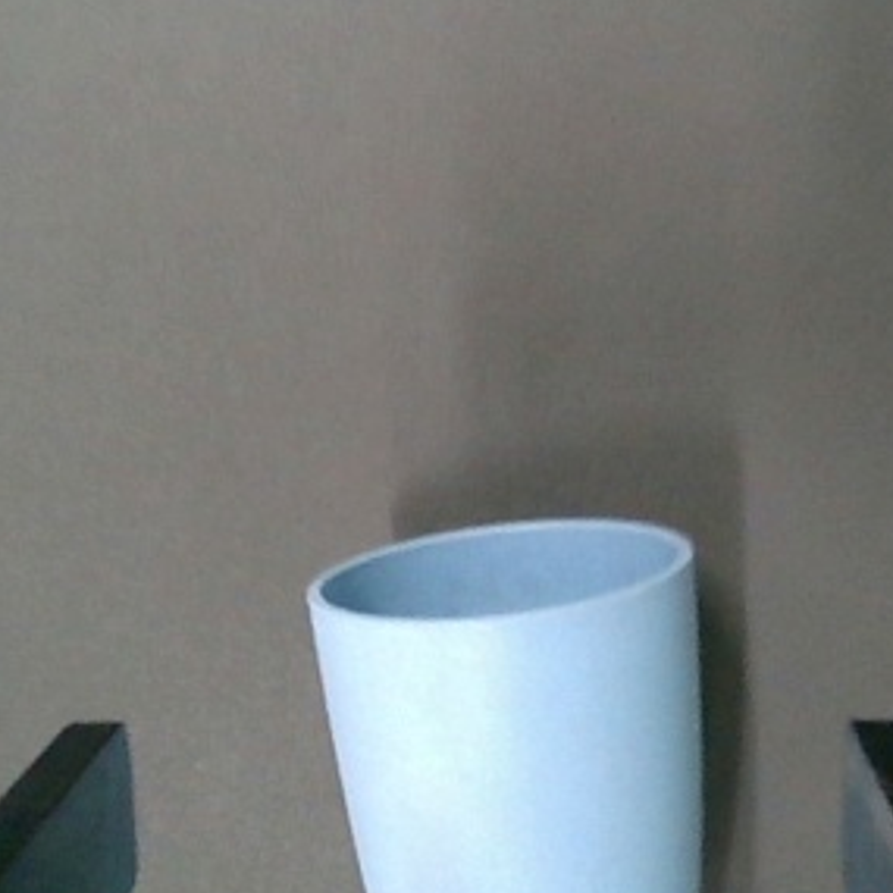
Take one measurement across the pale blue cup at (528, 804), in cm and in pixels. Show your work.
Real span ≈ 7.1 cm
Endpoints: (348, 812), (699, 797)
Span in the image = √((699 - 348)² + (812 - 797)²) = 351 px
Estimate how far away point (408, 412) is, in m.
0.29
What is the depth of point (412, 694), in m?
0.22
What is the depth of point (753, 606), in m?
0.28
